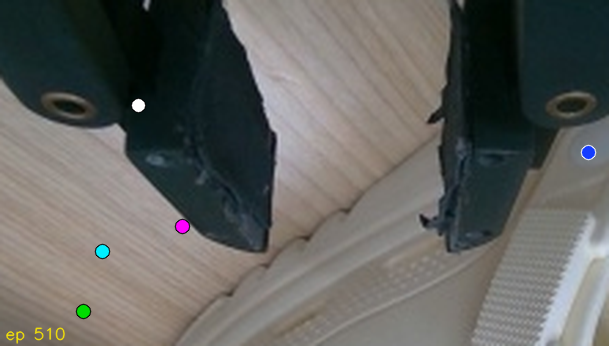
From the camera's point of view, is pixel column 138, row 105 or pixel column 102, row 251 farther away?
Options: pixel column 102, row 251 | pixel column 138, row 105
pixel column 102, row 251
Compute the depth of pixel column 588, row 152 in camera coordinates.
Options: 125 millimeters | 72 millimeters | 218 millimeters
125 millimeters
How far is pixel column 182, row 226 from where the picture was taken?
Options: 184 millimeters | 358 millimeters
184 millimeters
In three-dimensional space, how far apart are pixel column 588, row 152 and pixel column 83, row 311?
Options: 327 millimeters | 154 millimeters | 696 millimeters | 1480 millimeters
154 millimeters
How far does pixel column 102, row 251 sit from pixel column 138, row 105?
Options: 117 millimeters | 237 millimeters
117 millimeters
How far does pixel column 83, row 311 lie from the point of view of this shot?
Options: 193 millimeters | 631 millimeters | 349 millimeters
193 millimeters
